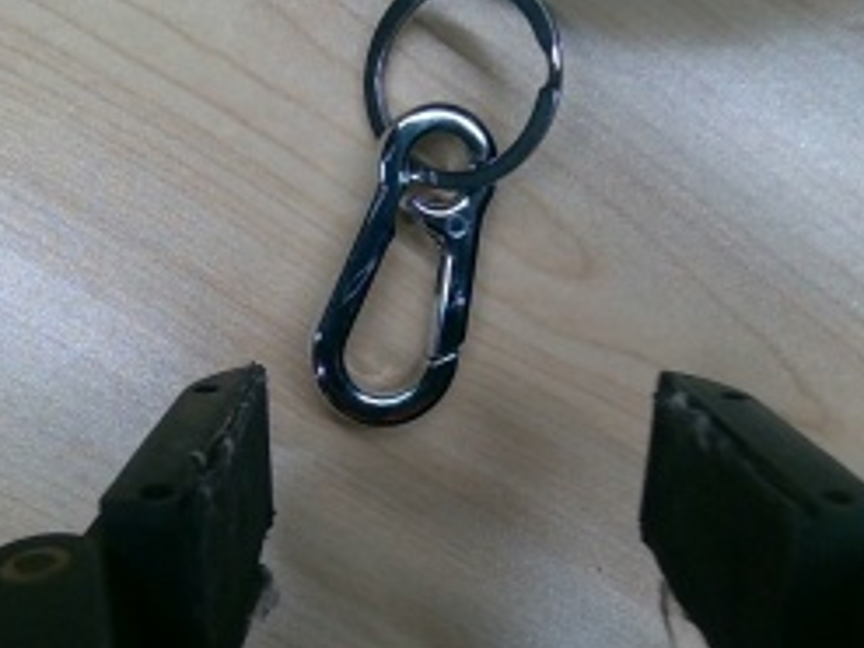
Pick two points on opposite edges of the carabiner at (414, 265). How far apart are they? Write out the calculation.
True span ≈ 4.9 cm
Edge pixels: (360, 422), (469, 112)
Span in pixels = √((469 − 360)² + (422 − 112)²) = 329 px
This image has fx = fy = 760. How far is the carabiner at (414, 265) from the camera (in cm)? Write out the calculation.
Depth = focal length × true span ÷ span in pixels = 760 × 4.9 ÷ 329 = 11.3 cm
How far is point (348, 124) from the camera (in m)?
0.116
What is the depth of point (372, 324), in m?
0.122
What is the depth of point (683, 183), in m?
0.119
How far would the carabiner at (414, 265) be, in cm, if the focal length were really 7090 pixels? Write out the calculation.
Depth = focal length × true span ÷ span in pixels = 7090 × 4.9 ÷ 329 = 105.6 cm
